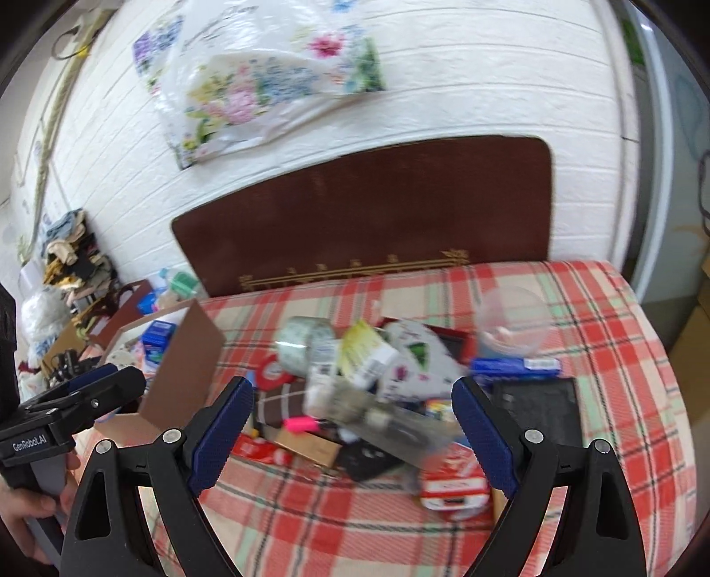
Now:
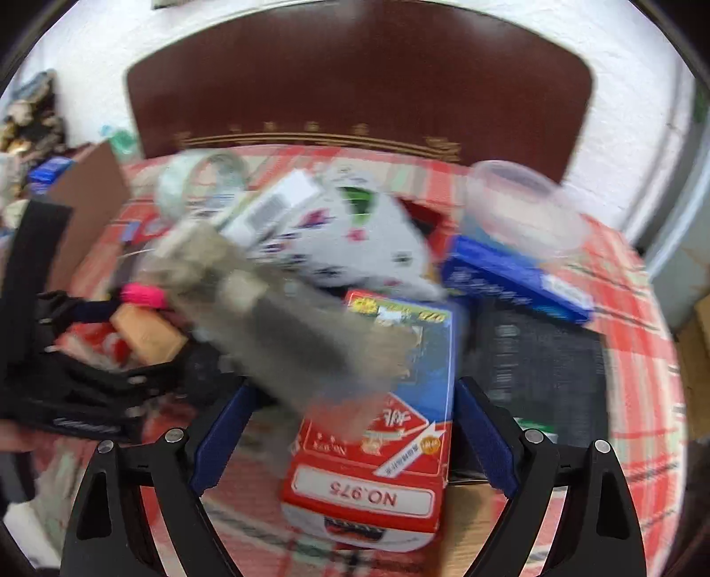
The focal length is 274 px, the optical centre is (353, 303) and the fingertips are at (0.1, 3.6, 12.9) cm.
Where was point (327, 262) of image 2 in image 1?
[413, 394]
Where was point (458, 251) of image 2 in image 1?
[475, 368]
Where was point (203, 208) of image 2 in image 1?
[318, 363]
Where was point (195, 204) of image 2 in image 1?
[311, 360]
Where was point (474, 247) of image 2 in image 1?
[484, 362]
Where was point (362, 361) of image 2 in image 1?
[440, 433]
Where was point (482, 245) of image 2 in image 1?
[488, 359]
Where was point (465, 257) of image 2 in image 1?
[480, 370]
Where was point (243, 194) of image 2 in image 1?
[337, 343]
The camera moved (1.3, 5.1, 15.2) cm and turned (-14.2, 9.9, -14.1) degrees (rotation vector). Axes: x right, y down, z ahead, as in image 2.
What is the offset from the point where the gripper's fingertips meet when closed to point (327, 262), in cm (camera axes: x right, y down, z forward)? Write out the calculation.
Match in image 1: (413, 394)
Lens distortion: too large to triangulate
Depth ~ 13.2 cm
Right of the camera = (x - centre x) * depth / focal length = (327 - 353) * 13.2 / 274 = -1.3 cm
Down from the camera = (y - centre y) * depth / focal length = (262 - 303) * 13.2 / 274 = -2.0 cm
Offset = (right, down, depth) - fingertips = (-1.3, -2.0, 13.2) - (0.1, 3.6, 12.9) = (-1.4, -5.6, 0.3) cm
If I closed now, would that point be between the fingertips? no
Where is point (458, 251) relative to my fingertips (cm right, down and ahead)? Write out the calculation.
Match in image 1: (475, 368)
Lens distortion: too large to triangulate
Depth ~ 13.7 cm
Right of the camera ~ 5.6 cm
Down from the camera ~ -2.8 cm
Offset = (right, down, depth) - fingertips = (5.6, -2.8, 13.7) - (0.1, 3.6, 12.9) = (5.5, -6.4, 0.8) cm
If I closed now, would that point be between the fingertips? no
